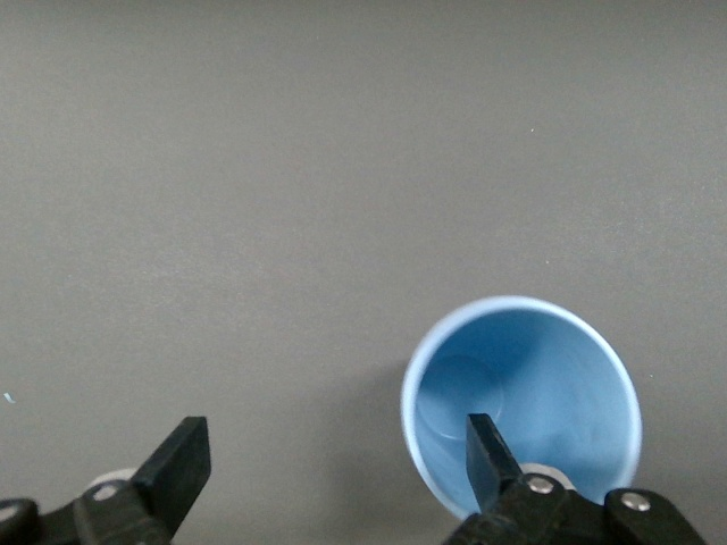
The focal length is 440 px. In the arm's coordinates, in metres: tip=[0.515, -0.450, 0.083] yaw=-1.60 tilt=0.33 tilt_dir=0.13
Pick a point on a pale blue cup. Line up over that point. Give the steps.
Pale blue cup: at (518, 360)
Spot straight below the gripper: (358, 423)
Gap right in the image: about 0.085 m
Gap up in the image: about 0.031 m
Image right, in the arm's axes = (cos(yaw), sin(yaw)) = (cos(-1.60), sin(-1.60)) = (-0.029, -1.000)
Image up, in the arm's axes = (-sin(yaw), cos(yaw)) = (1.000, -0.029)
Move = gap right * image right + gap up * image up = 0.085 * (-0.029, -1.000) + 0.031 * (1.000, -0.029) = (0.029, -0.086) m
New position = tip + move = (0.515, -0.450) + (0.029, -0.086) = (0.544, -0.536) m
Distance to move = sqrt(0.029^2 + (-0.086)^2) = 0.091 m
Already lined up (within 0.02 m)? 0.091 >= 0.02, so no
